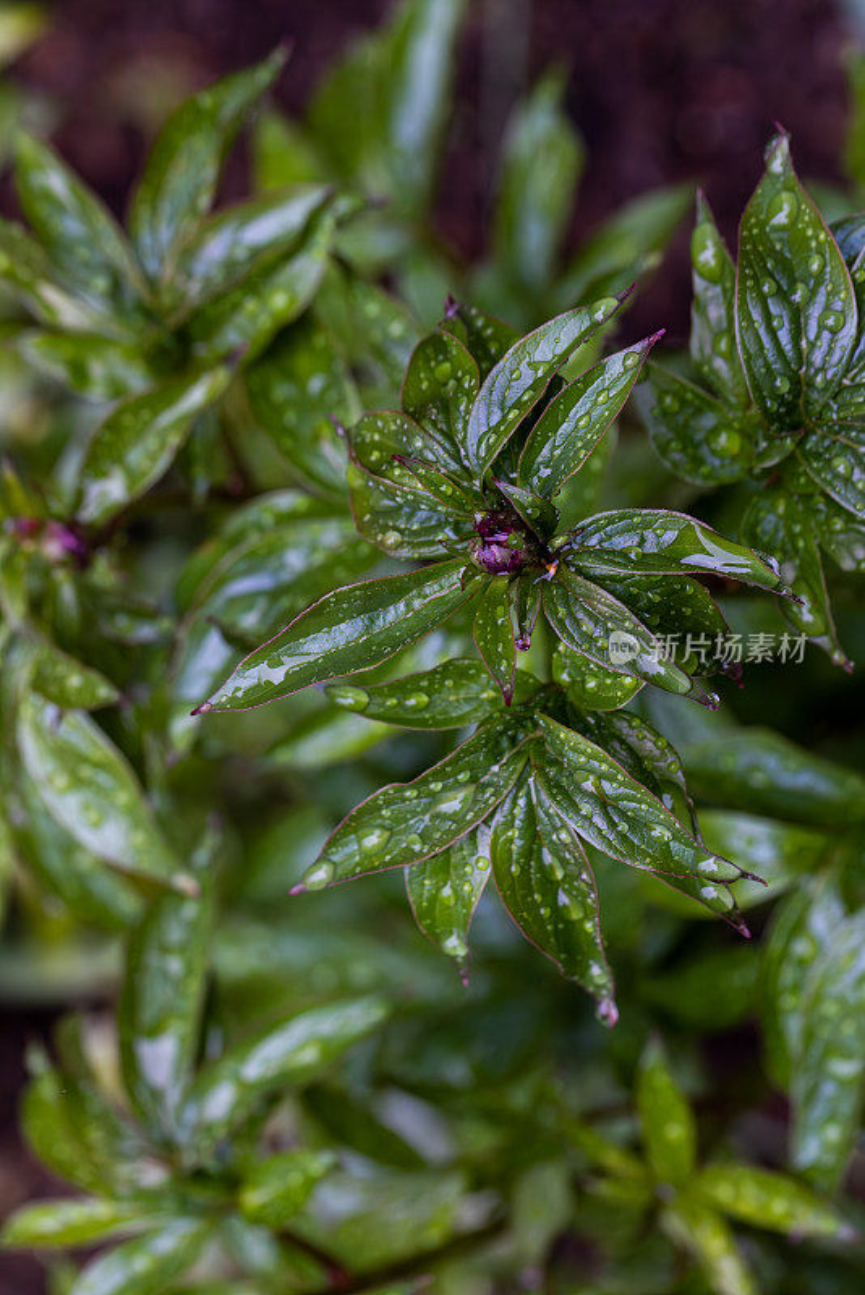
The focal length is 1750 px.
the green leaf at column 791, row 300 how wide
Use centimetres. 3.6 centimetres
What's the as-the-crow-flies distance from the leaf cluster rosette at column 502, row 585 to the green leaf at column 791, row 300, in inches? 4.9 inches
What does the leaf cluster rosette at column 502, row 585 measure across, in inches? 6.8 inches
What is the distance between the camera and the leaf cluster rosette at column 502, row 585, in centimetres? 52.0 centimetres
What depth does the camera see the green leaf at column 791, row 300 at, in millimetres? 535 millimetres
